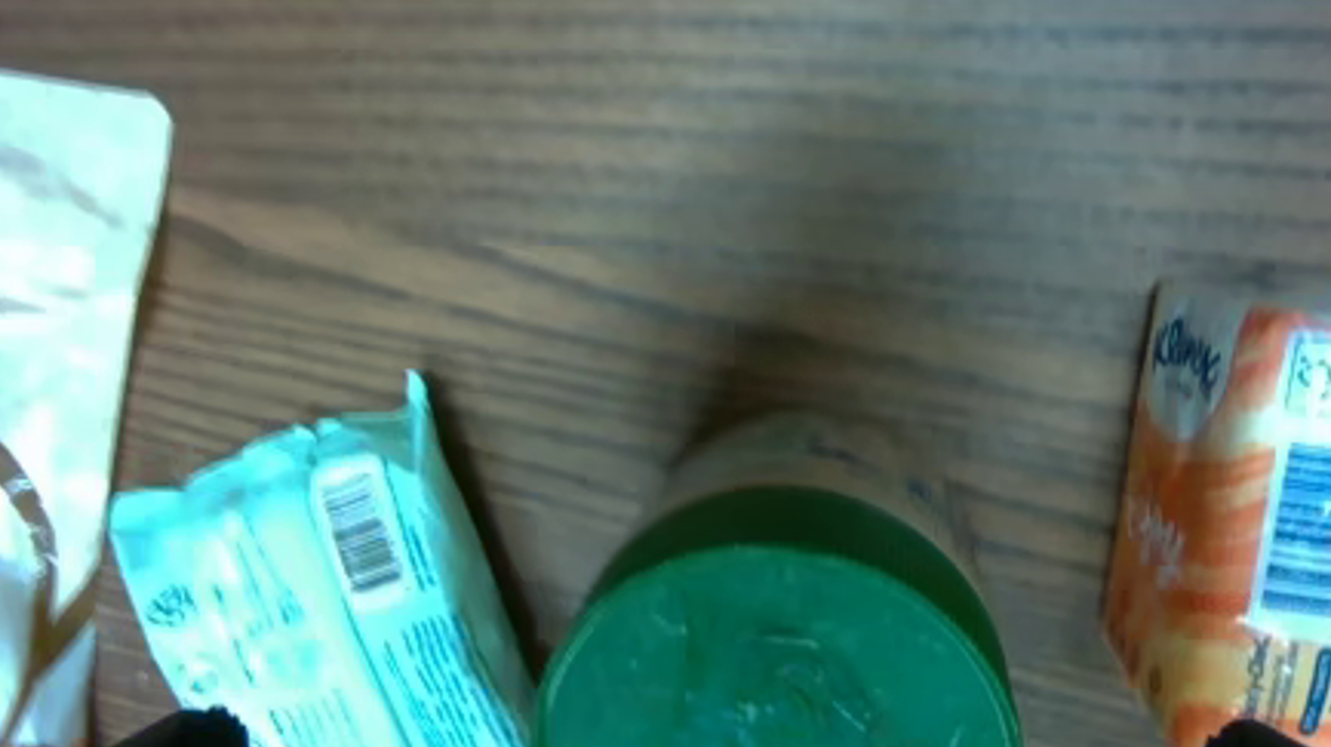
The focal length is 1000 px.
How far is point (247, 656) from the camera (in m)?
0.21
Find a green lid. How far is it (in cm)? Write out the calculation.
Location: (779, 739)
Endpoints: (539, 720), (1015, 720)
Span in the image = 1015 − 539 = 476 px
Real span ≈ 5.9 cm
Distance = focal length × real span ÷ span in the image = 1000 × 5.9 ÷ 476 = 12.4 cm
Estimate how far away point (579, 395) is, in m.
0.21
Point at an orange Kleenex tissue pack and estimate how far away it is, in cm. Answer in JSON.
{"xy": [1298, 379], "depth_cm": 14.1}
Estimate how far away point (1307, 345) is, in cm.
14.0
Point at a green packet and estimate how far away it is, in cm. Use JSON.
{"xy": [299, 564], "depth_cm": 20.7}
